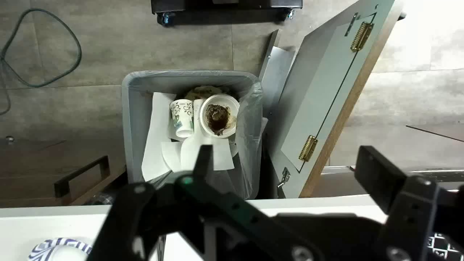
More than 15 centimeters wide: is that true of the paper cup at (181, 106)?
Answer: No.
